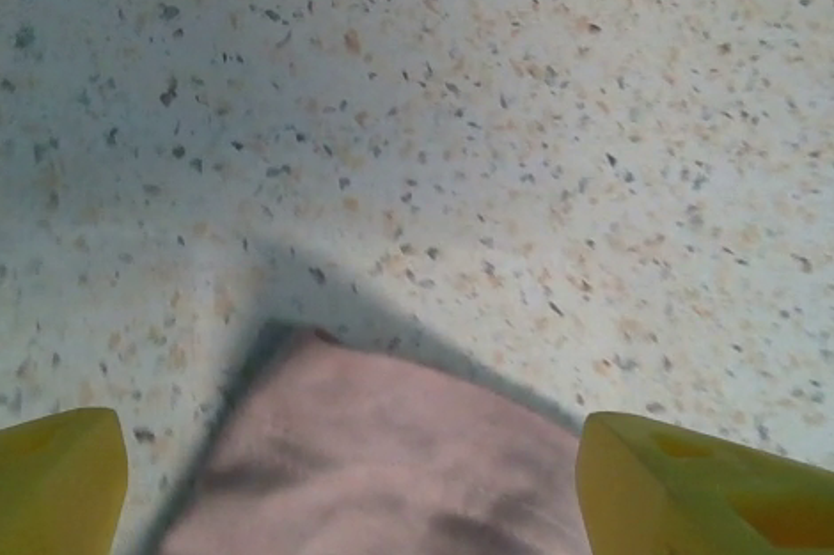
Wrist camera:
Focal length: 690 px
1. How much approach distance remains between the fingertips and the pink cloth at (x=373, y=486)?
1.2 inches
